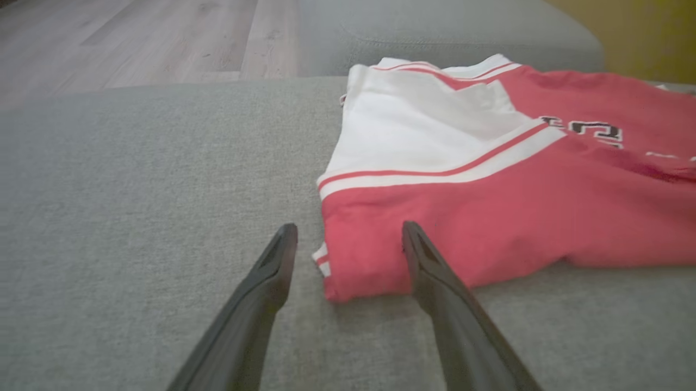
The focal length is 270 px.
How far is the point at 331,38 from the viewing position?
459 millimetres

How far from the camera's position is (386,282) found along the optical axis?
103 mm

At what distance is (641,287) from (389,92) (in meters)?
0.176

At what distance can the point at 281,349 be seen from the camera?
3.84 inches

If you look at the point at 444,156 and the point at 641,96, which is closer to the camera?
the point at 444,156

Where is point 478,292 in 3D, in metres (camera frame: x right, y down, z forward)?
(0.056, 0.037, 0.114)

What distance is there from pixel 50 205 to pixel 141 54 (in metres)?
1.278

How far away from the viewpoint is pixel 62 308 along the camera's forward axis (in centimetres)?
10.4

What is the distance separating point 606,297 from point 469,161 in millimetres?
89

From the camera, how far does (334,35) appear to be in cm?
45.2

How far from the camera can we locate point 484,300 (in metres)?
0.112

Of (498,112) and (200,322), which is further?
(498,112)

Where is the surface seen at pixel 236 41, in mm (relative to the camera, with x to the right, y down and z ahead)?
(-495, -740, 1156)

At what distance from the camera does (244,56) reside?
106.2 centimetres

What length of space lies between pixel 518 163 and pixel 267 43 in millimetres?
1306

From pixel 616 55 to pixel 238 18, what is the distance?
1.543 metres

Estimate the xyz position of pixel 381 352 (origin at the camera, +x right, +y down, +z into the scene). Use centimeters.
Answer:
(1.3, 5.4, 9.8)

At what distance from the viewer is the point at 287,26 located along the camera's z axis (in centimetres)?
128.3

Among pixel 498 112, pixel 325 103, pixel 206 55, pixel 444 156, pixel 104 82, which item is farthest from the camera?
pixel 206 55

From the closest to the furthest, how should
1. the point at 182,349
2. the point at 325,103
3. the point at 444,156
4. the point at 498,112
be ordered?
the point at 182,349 → the point at 444,156 → the point at 498,112 → the point at 325,103

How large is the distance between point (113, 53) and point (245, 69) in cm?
58.0

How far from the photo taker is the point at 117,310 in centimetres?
10.4

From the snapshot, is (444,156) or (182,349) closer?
(182,349)
